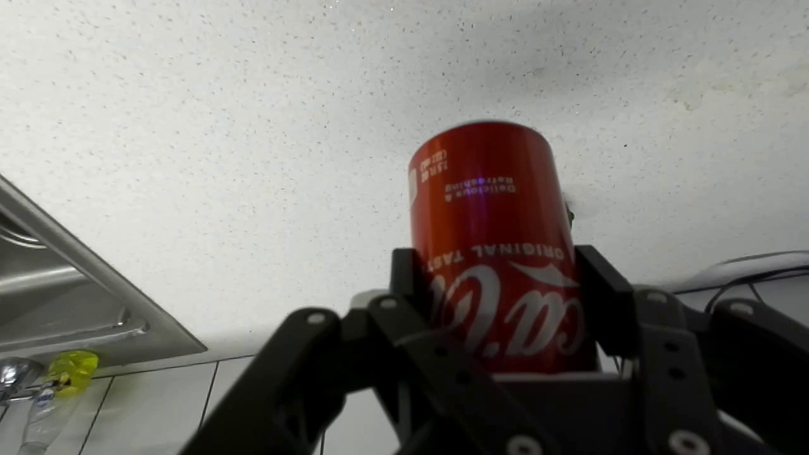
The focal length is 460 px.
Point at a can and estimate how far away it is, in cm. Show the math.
Pixel: (484, 195)
Opposite edges: (420, 267), (571, 238)
Size in the image = √((571 - 420)² + (267 - 238)²) = 154 px
True size ≈ 5.0 cm
Distance = focal length × true size / size in the image = 460 × 5.0 / 154 = 14.9 cm
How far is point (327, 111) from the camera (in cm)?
41.6
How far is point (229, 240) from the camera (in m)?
0.546
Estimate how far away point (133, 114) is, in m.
0.418
